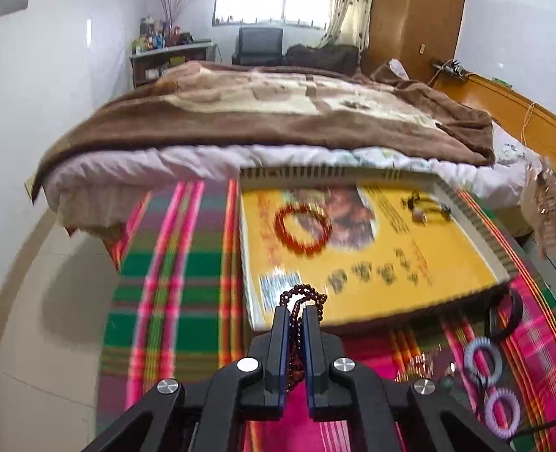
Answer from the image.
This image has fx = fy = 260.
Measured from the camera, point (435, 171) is 59.0 cm away.
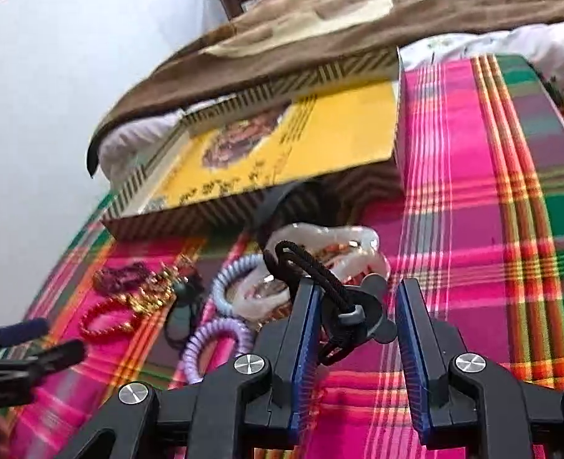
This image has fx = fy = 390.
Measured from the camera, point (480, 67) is 35.9 cm away.
